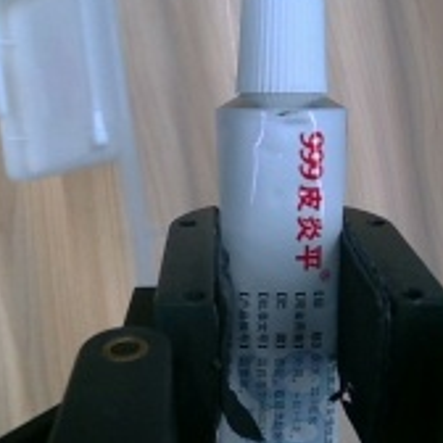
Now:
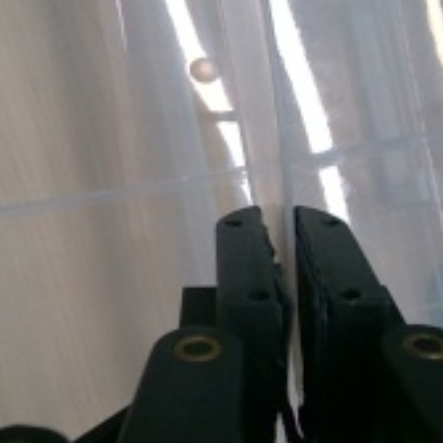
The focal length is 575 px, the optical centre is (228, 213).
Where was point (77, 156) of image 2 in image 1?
[393, 99]
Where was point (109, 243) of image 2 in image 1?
[413, 178]
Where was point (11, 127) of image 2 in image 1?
[344, 67]
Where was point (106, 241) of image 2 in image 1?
[411, 176]
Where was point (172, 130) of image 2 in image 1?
out of view
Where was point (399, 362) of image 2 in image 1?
on the gripper
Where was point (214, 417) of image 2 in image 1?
on the gripper
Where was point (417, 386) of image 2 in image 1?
on the gripper
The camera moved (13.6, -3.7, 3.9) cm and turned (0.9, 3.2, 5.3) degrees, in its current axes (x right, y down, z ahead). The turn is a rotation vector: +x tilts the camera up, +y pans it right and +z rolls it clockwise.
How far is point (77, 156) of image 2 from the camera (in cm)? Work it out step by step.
In image 1: (393, 99)
Lens distortion: small
With the camera's turn undone = (393, 99) rotated by (-0.9, -3.2, -5.3) degrees = (348, 97)
Shift in x = 348 - 77 = 271 px
Pixels from centre = 348 - 228 = 120 px
Depth = (focal length * move right - pixels from centre * move ahead) / shift = (575 * 13.6 - 120 * 3.9) / 271 = (7820 - 468) / 271 = 7352 / 271 = 27.1 cm
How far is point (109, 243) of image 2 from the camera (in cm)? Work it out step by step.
In image 1: (413, 178)
Lens distortion: small
With the camera's turn undone = (413, 178) rotated by (-0.9, -3.2, -5.3) degrees = (375, 172)
Shift in x = 375 - 109 = 266 px
Pixels from centre = 375 - 228 = 147 px
Depth = (focal length * move right - pixels from centre * move ahead) / shift = (575 * 13.6 - 147 * 3.9) / 266 = (7820 - 573.3) / 266 = 7246.7 / 266 = 27.2 cm
